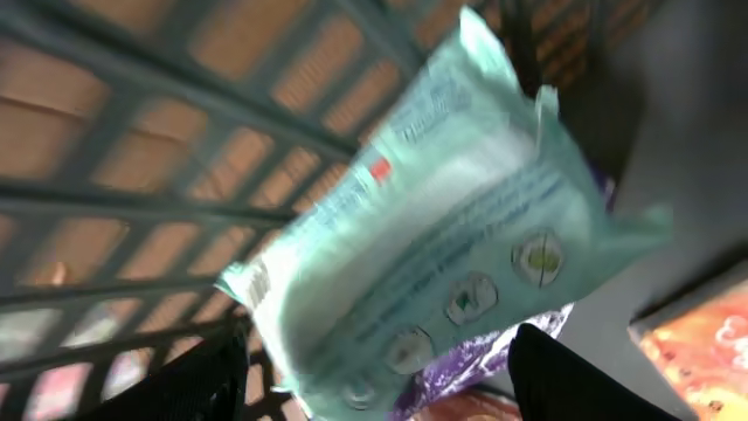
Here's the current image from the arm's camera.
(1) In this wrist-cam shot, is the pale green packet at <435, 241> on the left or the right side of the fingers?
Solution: Right, I think.
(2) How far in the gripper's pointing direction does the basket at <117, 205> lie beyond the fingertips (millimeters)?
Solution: 10 mm.
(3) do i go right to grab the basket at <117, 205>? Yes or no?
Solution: No
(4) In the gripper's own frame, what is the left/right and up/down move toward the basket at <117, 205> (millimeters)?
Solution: The gripper should go 60 mm left and 34 mm up.
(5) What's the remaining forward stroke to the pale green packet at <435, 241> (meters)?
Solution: 0.005 m or so.
